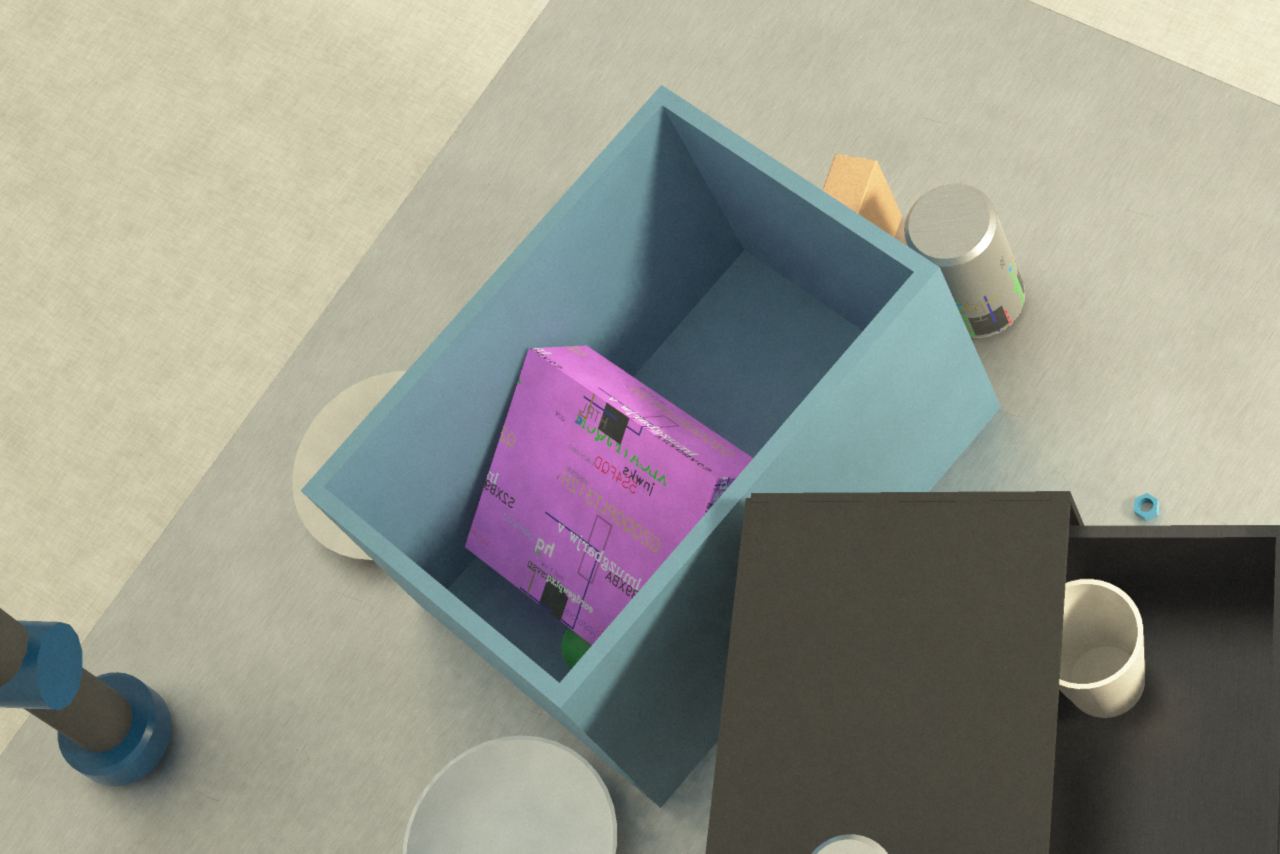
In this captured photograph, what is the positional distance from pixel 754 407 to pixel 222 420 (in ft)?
3.697

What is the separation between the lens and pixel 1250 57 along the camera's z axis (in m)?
2.815

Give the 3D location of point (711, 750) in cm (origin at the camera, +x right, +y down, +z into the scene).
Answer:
(5.1, 23.0, 193.0)

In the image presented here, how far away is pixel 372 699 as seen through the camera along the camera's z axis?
2.029 m

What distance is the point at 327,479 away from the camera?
6.097 ft

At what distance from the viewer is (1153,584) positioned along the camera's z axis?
1.748 m

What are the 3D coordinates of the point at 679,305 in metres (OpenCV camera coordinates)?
(0.030, -0.092, 2.065)

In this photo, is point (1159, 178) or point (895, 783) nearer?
point (895, 783)

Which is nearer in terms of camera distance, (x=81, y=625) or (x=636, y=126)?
(x=636, y=126)

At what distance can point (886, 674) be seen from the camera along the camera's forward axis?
1.661 m

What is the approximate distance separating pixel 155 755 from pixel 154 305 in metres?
1.143

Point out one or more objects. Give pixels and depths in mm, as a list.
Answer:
- cup [1101,649]: 1739 mm
- nut [1143,500]: 1904 mm

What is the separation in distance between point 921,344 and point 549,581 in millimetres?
325

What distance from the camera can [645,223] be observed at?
197.0cm

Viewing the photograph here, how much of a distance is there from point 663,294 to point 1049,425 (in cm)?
30.6

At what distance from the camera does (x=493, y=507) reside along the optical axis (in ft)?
6.487

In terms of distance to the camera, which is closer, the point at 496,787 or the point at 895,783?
the point at 895,783

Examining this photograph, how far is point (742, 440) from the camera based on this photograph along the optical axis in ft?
6.635
